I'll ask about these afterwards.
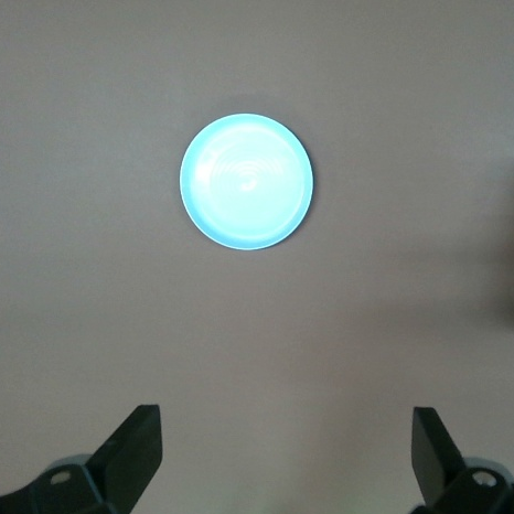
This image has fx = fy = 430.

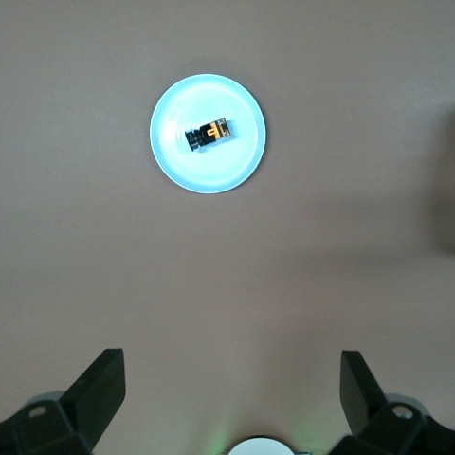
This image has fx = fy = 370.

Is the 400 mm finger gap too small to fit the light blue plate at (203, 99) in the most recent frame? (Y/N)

N.

